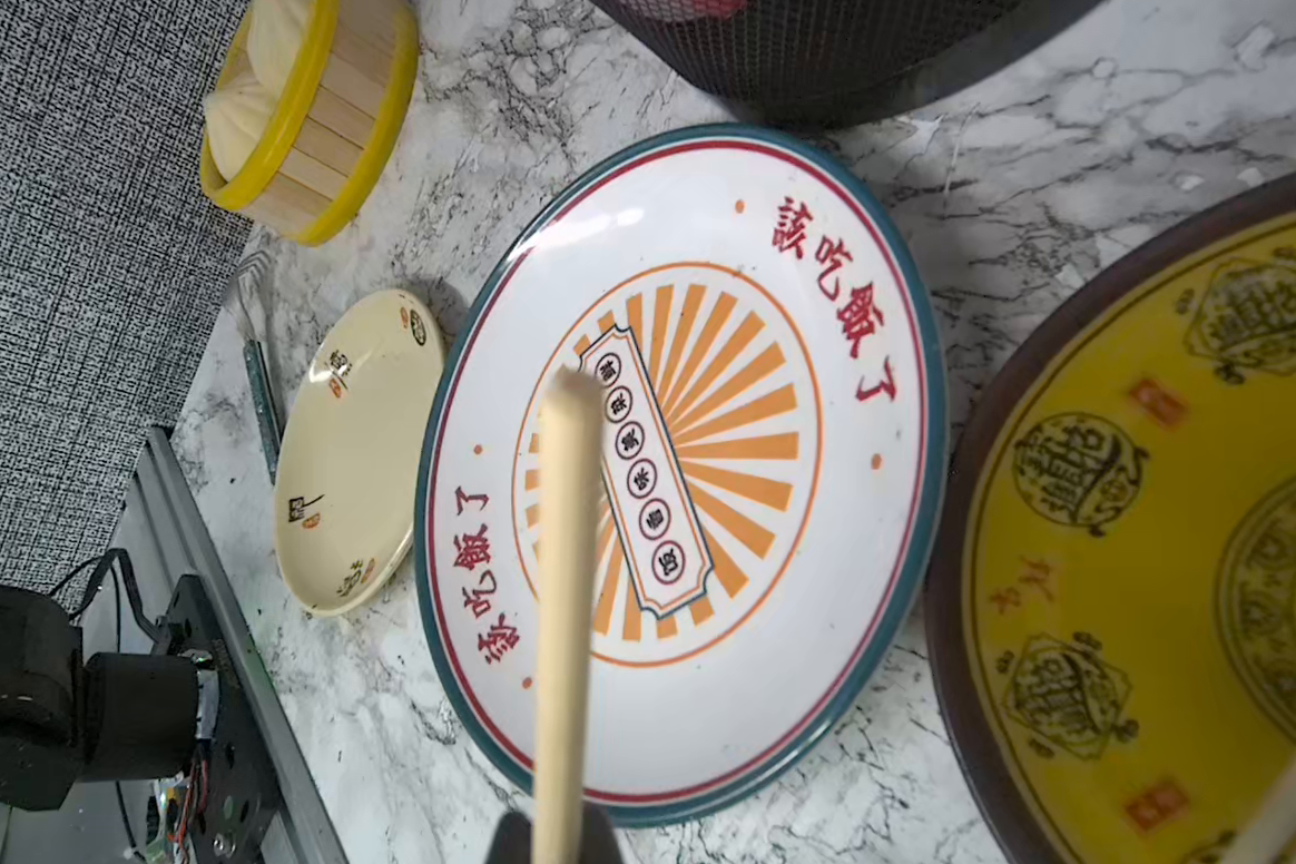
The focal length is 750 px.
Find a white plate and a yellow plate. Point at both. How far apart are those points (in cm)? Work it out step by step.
White plate: at (712, 273), depth ≈ 24.4 cm
Yellow plate: at (349, 459), depth ≈ 39.6 cm
Difference in the image plane ≈ 17.2 cm
Depth difference = 39.6 − 24.4 = 15.2 cm
Total distance = √(difference in the image plane² + depth difference²) = √(17.2² + 15.2²) = 23.0 cm
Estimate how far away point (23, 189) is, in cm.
57.5
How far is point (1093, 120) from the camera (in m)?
0.178
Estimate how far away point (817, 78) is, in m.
0.216
